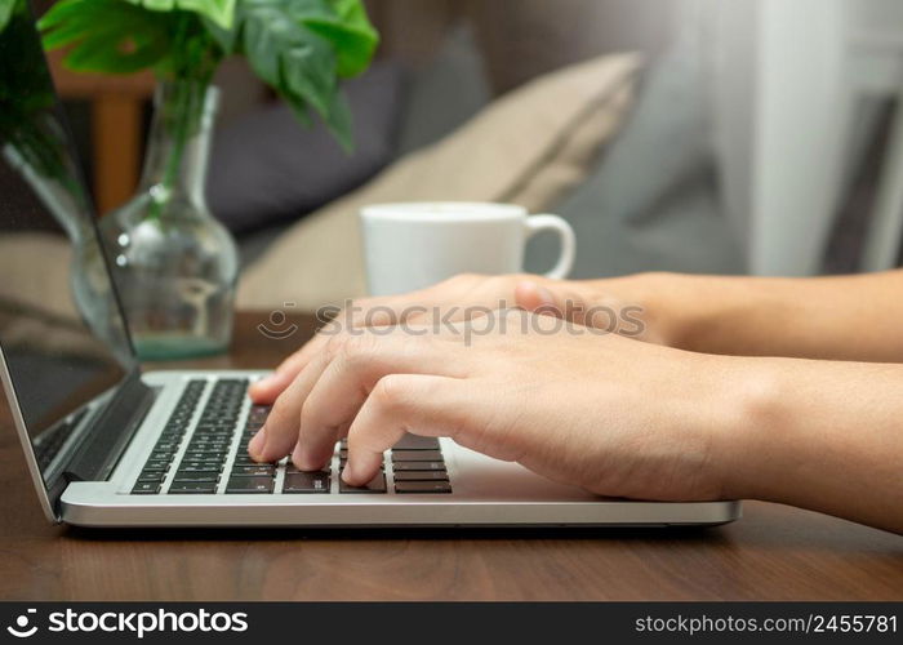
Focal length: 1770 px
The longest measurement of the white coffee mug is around 10.5 centimeters.
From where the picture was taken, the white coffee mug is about 89.2 centimeters away.
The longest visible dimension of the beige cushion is 39.3 centimeters.
